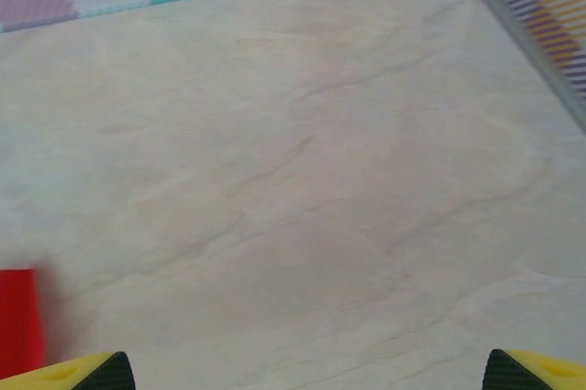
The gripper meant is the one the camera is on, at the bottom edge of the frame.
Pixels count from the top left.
* **left/right shift for the paper plane at pixel x=0, y=319:** Left: 21.1 centimeters.
* **gripper advance to level with the paper plane at pixel x=0, y=319:** 15.5 centimeters.
